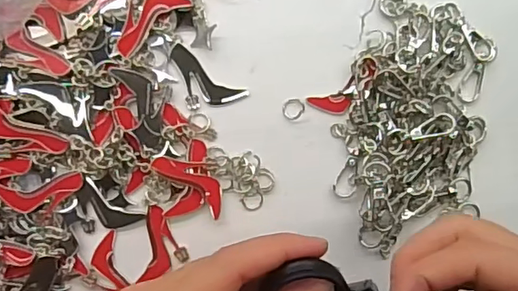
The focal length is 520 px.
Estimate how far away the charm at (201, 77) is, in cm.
29.2
